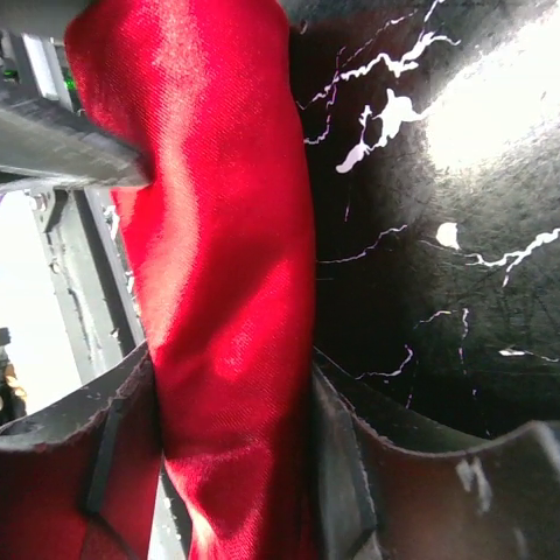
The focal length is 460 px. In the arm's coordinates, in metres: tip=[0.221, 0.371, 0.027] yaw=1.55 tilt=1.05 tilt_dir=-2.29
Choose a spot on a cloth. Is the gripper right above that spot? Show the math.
Cloth: pixel (187, 76)
Spot straight below the gripper: (276, 330)
Offset right in the picture: about 0.018 m, after correcting for the viewing angle (in raw pixels, the point is left of the landing spot)
Offset up in the picture: about 0.076 m
Picture right, in the arm's axes = (cos(yaw), sin(yaw)) = (cos(1.55), sin(1.55)) = (0.021, 1.000)
Picture up, in the arm's axes = (-sin(yaw), cos(yaw)) = (-1.000, 0.021)
Move = offset right * picture right + offset up * picture up = 0.018 * (0.021, 1.000) + 0.076 * (-1.000, 0.021) = (-0.076, 0.020) m
Target = tip + move = (0.221, 0.371) + (-0.076, 0.020) = (0.145, 0.391) m
Distance to move = sqrt((-0.076)^2 + 0.020^2) = 0.079 m
Lined up (within 0.02 m)? 0.079 >= 0.02, so no
